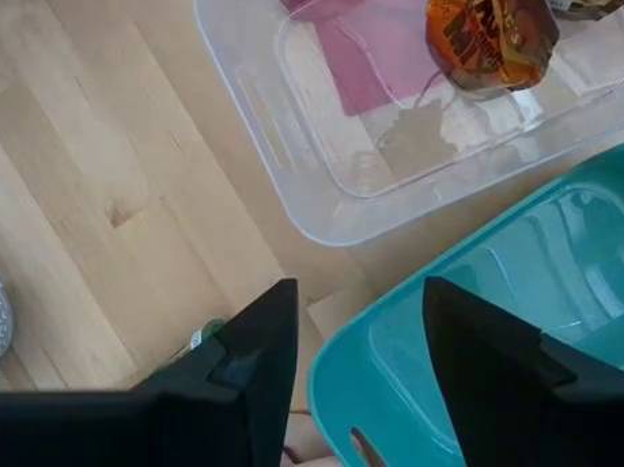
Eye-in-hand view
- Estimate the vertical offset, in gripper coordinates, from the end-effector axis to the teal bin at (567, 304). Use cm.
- You'd move 7.7 cm down.
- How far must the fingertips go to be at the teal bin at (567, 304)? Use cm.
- I'd put it at 19.5 cm.
